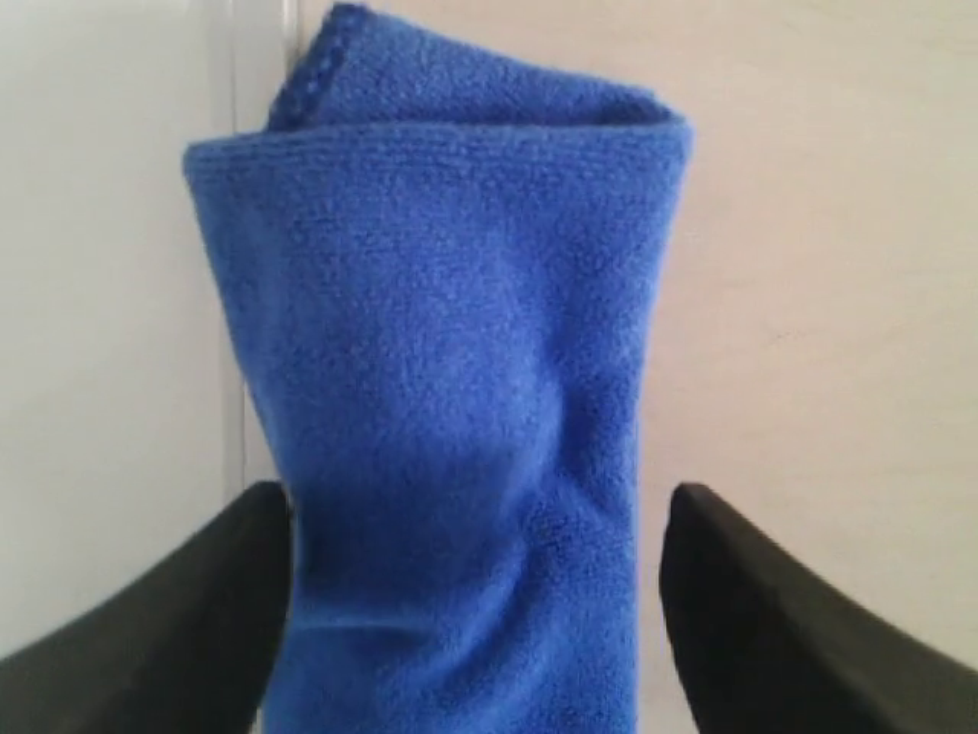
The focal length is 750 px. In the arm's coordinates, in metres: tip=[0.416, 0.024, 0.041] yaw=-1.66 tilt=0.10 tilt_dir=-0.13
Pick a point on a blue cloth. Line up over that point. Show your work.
Blue cloth: pixel (459, 305)
Spot straight below the gripper: (482, 500)
Offset right in the image ≈ -0.004 m
Offset up in the image ≈ 0.035 m
Image right, in the arm's axes = (cos(yaw), sin(yaw)) = (cos(-1.66), sin(-1.66)) = (-0.089, -0.996)
Image up, in the arm's axes = (-sin(yaw), cos(yaw)) = (0.996, -0.089)
Move = offset right * image right + offset up * image up = -0.004 * (-0.089, -0.996) + 0.035 * (0.996, -0.089) = (0.035, 0.001) m
Target = tip + move = (0.416, 0.024) + (0.035, 0.001) = (0.451, 0.025) m
Distance to move = sqrt(0.035^2 + 0.001^2) = 0.035 m
Lined up before the move (within 0.02 m)? 0.035 >= 0.02, so no
